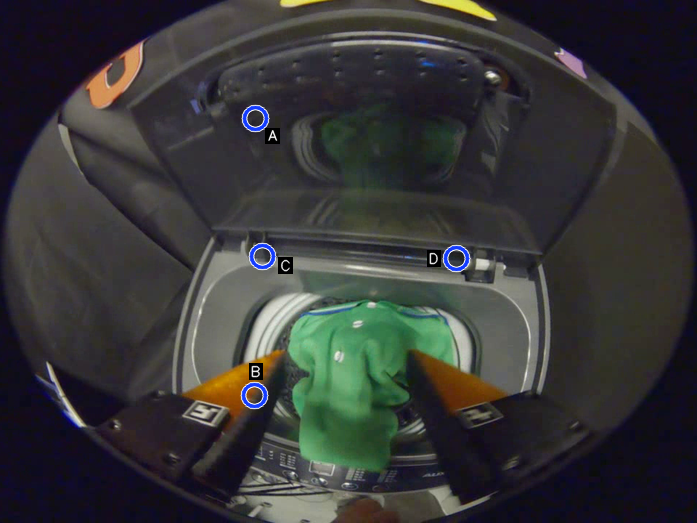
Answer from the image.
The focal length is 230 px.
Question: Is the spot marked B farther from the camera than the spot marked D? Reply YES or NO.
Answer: NO.

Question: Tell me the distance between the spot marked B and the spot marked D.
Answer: 228 millimeters.

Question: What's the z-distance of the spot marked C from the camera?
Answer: 260 millimeters.

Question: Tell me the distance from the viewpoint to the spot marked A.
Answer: 138 millimeters.

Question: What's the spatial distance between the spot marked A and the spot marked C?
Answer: 174 millimeters.

